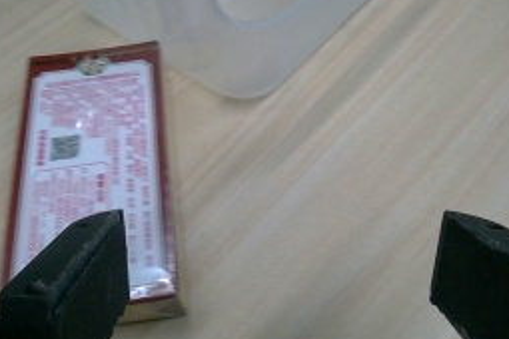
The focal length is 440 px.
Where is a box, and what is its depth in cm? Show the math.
Location: (92, 174)
Endpoints: (12, 193), (167, 179)
Size in pixels = √((167 - 12)² + (193 - 179)²) = 156 px
Physical size ≈ 5.9 cm
Distance = focal length × physical size / size in pixels = 440 × 5.9 / 156 = 16.6 cm
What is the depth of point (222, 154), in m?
0.19
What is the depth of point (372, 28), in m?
0.23
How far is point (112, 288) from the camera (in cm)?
8.7
